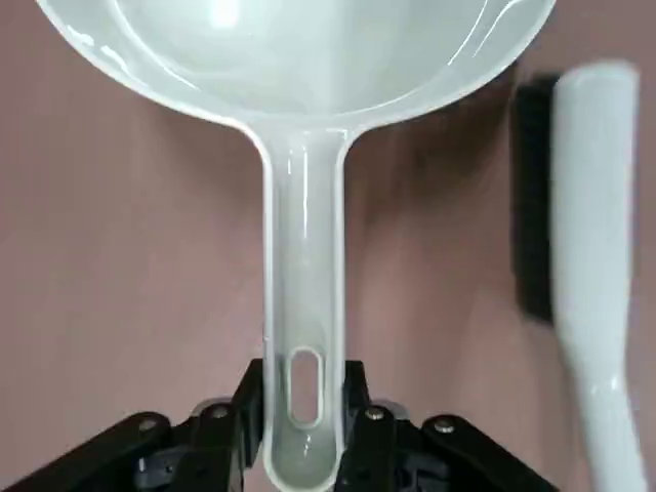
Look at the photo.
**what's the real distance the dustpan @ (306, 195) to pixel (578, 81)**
14.4 cm.

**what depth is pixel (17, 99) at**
23.3 cm.

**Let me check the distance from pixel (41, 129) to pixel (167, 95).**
13.8 cm.

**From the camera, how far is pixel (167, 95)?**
15.2 cm.

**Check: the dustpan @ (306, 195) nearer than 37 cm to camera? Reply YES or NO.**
YES.

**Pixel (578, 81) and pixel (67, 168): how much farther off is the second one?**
5.3 cm.

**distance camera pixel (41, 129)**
23.5 cm.

